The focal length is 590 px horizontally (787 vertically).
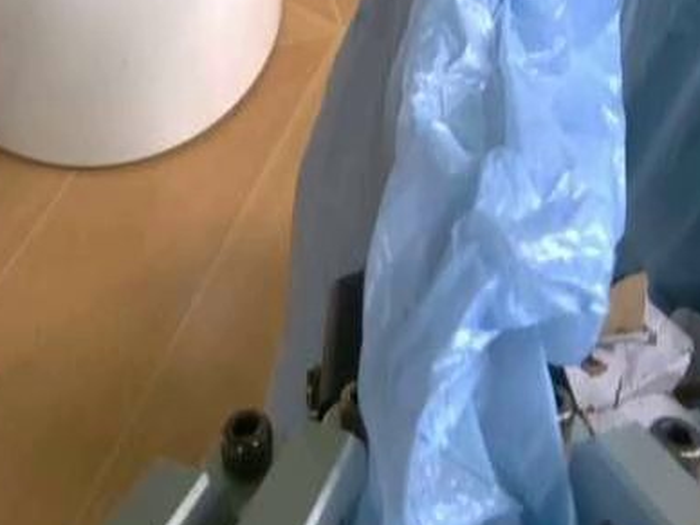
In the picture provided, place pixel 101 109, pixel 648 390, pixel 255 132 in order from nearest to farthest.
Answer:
1. pixel 648 390
2. pixel 101 109
3. pixel 255 132

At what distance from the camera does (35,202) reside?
51.3 cm

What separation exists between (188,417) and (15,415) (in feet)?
0.412

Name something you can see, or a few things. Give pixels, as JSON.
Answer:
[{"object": "folded bag", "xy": [497, 188]}]

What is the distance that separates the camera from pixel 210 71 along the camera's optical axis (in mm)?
512

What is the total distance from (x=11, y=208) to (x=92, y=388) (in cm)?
14.7

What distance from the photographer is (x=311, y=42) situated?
0.619 meters

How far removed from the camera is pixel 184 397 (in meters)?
0.468

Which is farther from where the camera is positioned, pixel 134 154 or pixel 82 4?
pixel 134 154

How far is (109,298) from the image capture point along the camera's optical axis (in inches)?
19.27

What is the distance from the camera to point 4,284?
1.585 ft

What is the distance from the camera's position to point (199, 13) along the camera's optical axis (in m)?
0.465

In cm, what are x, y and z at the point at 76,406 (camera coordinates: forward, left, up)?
(45.5, 20.8, -8.2)

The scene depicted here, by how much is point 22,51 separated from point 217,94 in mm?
157

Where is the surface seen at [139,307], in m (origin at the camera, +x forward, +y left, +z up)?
(0.490, 0.172, -0.028)

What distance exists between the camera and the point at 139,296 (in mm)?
493

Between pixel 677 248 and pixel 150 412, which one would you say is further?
pixel 150 412
